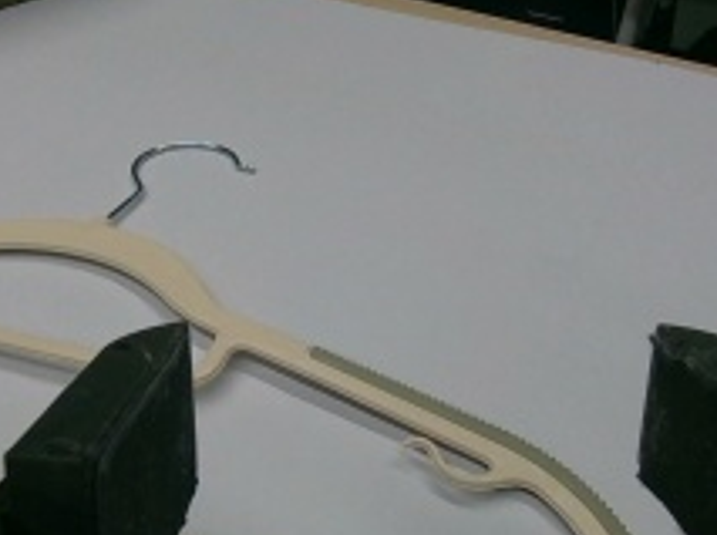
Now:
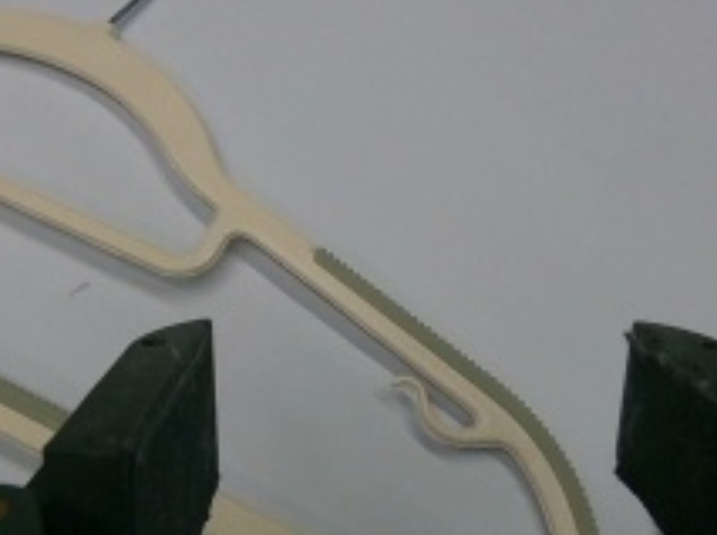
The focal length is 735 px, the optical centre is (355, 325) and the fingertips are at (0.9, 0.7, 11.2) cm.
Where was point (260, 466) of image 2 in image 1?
out of view
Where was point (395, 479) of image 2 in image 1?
[423, 530]
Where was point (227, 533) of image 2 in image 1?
out of view
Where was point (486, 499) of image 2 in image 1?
out of view
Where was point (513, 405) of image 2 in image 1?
[523, 449]
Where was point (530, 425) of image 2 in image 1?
[544, 463]
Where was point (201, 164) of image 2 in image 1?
[198, 301]
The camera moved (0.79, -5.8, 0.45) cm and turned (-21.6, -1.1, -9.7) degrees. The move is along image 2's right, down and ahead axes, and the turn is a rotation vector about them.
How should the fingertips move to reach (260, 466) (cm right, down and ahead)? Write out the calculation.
Same point in image 1: out of view, so can't triangulate
Depth by eye ≈ 18.9 cm
Right of the camera = (x − centre x) × depth / focal length = (260 − 355) × 18.9 / 735 = -2.4 cm
Down from the camera = (y − centre y) × depth / focal length = (466 − 325) × 18.9 / 735 = 3.6 cm
From the fingertips = (right, down, depth) − fingertips = (-2.4, 3.6, 18.9) − (0.9, 0.7, 11.2) = (-3.3, 2.9, 7.7) cm
Between the fingers? no
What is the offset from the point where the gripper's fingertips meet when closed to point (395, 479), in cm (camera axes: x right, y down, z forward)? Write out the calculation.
Same point in image 1: (423, 530)
Lens distortion: small
Without the rotation = (423, 530) rotated by (21.6, 1.1, 9.7) degrees = (424, 258)
Shift in y = 258 − 479 = -221 px
Pixels from centre = 258 − 325 = -67 px
Depth = (focal length × move down − pixels from centre × move ahead) / shift = (735 × (-5.8) − (-67) × 0.45) / (-221) = (-4263 − (-30.15)) / (-221) = -4232.85 / (-221) = 19.2 cm
Right of the camera = (x − centre x) × depth / focal length = (395 − 355) × 19.2 / 735 = 1.0 cm
Down from the camera = (y − centre y) × depth / focal length = (479 − 325) × 19.2 / 735 = 4.0 cm
From the fingertips = (right, down, depth) − fingertips = (1.0, 4.0, 19.2) − (0.9, 0.7, 11.2) = (0.1, 3.3, 8.0) cm
Between the fingers? no
